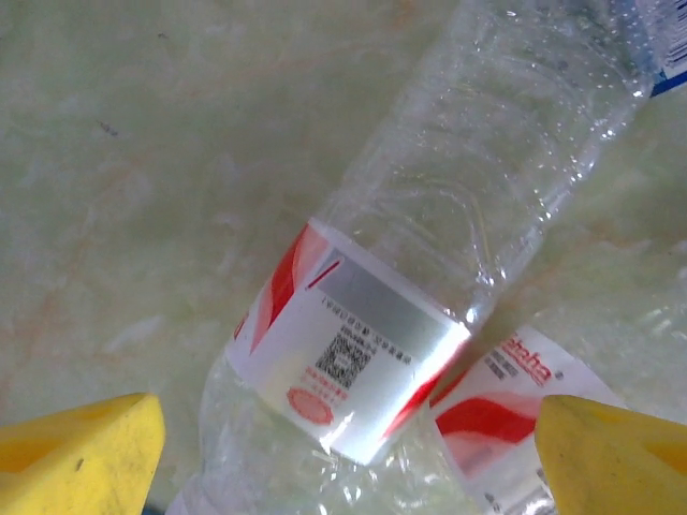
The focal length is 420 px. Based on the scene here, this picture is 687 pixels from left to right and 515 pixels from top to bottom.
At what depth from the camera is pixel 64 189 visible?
18.0cm

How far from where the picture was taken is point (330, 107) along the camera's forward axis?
0.17m

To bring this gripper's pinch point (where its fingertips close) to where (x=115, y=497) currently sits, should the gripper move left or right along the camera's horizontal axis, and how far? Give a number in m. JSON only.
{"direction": "left", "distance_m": 0.042}

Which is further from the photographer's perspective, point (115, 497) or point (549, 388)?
point (549, 388)

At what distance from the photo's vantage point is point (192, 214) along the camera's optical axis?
17.8cm

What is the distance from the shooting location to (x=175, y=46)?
17.4cm

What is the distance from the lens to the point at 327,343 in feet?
0.37

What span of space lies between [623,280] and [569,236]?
2.8cm

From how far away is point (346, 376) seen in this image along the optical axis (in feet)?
0.37

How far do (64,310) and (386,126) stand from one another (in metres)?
0.16

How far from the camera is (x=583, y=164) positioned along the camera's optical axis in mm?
115

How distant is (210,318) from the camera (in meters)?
0.18

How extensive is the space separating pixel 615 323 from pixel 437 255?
10.6cm

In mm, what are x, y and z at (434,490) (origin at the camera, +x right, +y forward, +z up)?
(39, 178, -99)

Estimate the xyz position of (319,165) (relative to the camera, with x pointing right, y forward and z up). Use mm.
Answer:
(-10, 173, 38)

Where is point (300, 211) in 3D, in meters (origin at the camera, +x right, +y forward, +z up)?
(-0.018, 0.175, 0.019)

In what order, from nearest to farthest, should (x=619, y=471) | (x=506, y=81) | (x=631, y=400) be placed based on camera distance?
(x=619, y=471) → (x=506, y=81) → (x=631, y=400)

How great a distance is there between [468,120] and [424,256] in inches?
1.51

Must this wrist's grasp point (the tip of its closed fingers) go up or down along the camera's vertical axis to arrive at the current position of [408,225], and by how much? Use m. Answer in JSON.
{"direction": "up", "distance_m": 0.038}

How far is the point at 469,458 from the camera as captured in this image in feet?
0.40

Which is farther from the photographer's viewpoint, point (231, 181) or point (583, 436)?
point (231, 181)

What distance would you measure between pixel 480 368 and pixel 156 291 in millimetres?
135

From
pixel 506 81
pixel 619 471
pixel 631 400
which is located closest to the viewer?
pixel 619 471

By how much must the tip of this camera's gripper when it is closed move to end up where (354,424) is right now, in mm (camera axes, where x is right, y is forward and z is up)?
(2, 20, -16)

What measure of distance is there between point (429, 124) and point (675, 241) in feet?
0.41

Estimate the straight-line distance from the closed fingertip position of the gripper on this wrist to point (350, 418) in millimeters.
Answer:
24
